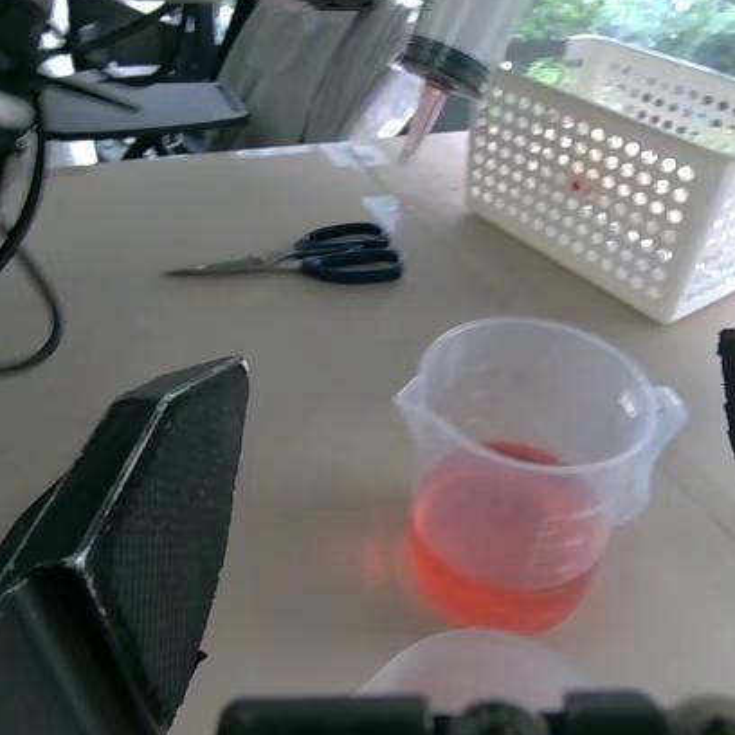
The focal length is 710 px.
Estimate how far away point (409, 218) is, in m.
0.63
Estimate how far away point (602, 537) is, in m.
0.29
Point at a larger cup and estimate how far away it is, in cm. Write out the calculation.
Position in the image: (539, 429)
Edge pixels: (423, 592), (596, 339)
Apparent size = √((596 − 423)² + (592 − 339)²) = 306 px
True size ≈ 13.5 cm
Depth = focal length × true size ÷ apparent size = 710 × 13.5 ÷ 306 = 31.3 cm
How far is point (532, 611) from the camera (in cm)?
29.7
